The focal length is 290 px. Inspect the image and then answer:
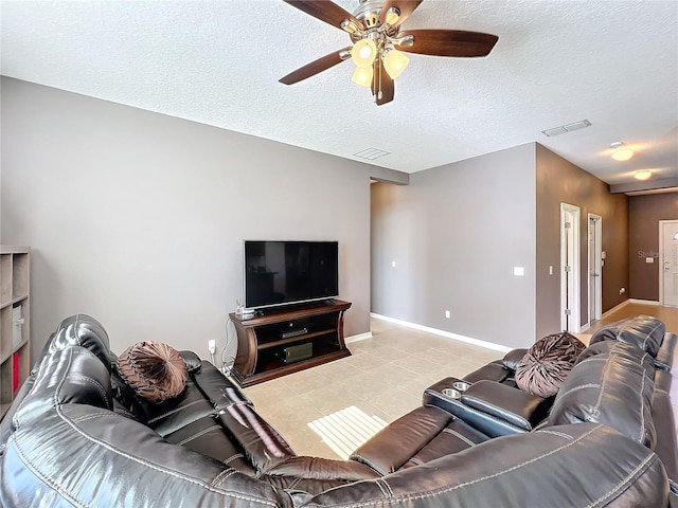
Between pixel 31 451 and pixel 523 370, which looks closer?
pixel 31 451

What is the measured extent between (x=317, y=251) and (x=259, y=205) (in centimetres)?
91

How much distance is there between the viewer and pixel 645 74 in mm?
2211

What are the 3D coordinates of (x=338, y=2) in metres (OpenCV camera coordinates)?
(0.00, -1.41, 1.62)

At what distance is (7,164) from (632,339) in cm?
431

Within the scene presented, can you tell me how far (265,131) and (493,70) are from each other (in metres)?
2.31

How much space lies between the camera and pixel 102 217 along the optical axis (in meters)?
2.62

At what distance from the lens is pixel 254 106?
2734mm

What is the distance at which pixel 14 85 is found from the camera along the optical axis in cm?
228

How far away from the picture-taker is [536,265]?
12.2ft

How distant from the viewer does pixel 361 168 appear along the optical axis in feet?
14.7

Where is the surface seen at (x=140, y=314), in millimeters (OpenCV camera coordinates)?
(-1901, 583, 2777)

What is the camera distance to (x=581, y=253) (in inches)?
193

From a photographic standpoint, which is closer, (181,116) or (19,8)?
(19,8)

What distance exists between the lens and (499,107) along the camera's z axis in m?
2.76

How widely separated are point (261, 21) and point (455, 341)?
4.44 metres

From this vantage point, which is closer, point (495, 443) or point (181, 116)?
point (495, 443)

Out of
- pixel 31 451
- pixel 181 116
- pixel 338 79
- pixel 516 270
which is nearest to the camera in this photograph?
pixel 31 451

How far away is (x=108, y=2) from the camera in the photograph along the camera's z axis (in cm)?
158

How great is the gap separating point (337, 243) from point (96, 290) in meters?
2.56

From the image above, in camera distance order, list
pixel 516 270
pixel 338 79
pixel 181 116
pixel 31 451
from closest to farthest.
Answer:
pixel 31 451, pixel 338 79, pixel 181 116, pixel 516 270

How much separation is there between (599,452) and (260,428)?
1.38 m

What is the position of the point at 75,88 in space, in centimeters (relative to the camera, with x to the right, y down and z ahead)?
(-219, -138, 242)
